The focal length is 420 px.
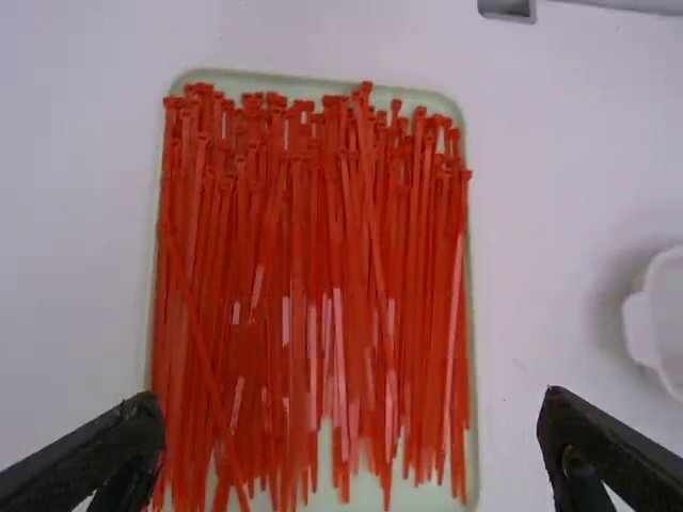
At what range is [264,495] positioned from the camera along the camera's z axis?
0.315 metres

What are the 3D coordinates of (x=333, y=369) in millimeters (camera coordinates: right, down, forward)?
(-14, 88, 336)

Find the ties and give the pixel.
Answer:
(310,299)

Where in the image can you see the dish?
[662,319]

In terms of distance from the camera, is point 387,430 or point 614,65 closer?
point 387,430

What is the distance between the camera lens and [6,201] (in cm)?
31.7

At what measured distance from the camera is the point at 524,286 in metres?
0.382

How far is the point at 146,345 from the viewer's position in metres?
0.315

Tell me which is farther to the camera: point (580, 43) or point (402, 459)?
point (580, 43)

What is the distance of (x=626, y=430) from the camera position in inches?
2.81

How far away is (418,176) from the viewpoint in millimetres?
371

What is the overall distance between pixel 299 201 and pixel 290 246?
4.0 centimetres

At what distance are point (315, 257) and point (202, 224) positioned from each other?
94mm

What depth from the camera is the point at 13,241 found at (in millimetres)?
313

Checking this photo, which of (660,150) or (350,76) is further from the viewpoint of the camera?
(660,150)

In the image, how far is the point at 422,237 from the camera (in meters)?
0.364

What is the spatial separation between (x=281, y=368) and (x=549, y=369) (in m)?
0.238

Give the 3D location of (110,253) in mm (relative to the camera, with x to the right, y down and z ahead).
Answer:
(-188, -5, 324)

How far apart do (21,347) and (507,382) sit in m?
0.386
